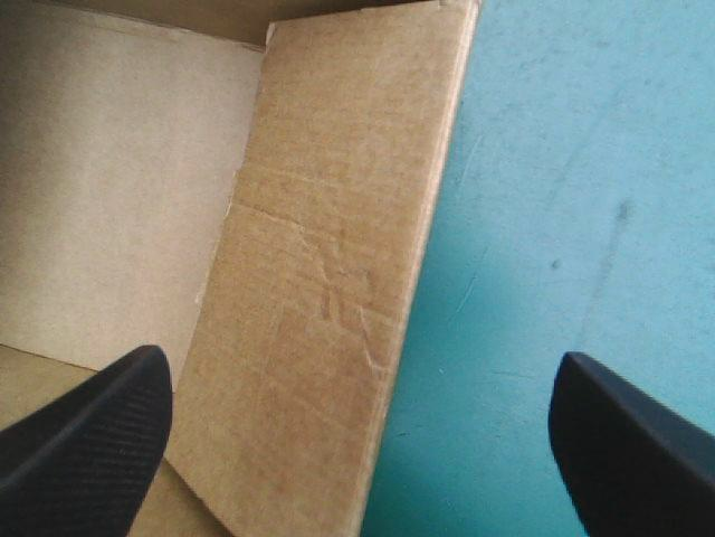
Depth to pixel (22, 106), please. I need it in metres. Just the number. 0.283
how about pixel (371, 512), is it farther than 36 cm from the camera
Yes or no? No
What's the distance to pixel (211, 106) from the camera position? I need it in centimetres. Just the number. 27.1
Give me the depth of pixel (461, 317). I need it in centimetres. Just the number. 25.6
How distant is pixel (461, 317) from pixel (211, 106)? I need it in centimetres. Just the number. 15.7
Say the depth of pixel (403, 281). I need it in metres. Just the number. 0.151
